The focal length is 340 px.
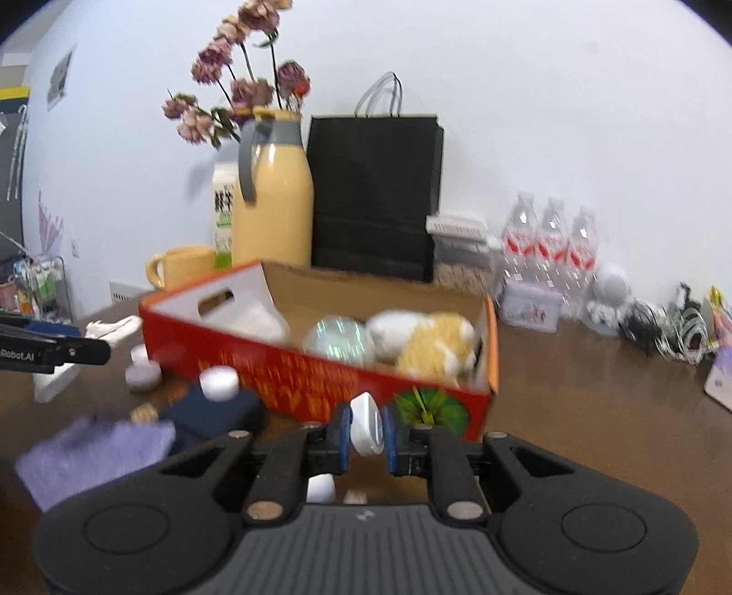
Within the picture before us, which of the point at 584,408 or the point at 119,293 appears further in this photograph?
the point at 119,293

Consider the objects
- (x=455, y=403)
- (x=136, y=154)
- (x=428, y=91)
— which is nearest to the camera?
(x=455, y=403)

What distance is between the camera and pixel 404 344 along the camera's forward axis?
336 mm

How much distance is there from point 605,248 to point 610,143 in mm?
214

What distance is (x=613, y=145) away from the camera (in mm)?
454

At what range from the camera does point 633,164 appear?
0.45m

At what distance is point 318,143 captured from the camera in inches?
22.03

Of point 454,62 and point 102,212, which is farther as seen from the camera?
point 102,212

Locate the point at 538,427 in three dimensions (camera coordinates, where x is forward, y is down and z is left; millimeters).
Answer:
(276, 89, -157)

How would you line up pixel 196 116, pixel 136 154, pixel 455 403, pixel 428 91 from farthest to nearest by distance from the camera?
1. pixel 136 154
2. pixel 428 91
3. pixel 196 116
4. pixel 455 403

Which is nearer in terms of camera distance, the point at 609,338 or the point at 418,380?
the point at 418,380

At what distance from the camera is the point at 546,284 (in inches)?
21.88

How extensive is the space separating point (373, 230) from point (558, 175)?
0.38 meters

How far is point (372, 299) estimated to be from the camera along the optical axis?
43.9 centimetres

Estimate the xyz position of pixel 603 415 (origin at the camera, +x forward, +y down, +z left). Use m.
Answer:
(0.292, 0.091, -0.253)

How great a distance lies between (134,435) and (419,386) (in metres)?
0.19

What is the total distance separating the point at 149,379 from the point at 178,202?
30.84 inches

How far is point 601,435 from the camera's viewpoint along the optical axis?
261 mm

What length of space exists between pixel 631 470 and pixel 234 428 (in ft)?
1.07

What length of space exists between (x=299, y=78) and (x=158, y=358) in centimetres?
48.5

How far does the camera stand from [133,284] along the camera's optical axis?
1026mm

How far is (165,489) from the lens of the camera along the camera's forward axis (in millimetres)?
56

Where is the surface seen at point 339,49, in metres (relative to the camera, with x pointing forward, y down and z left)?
(0.555, -0.617, 0.061)
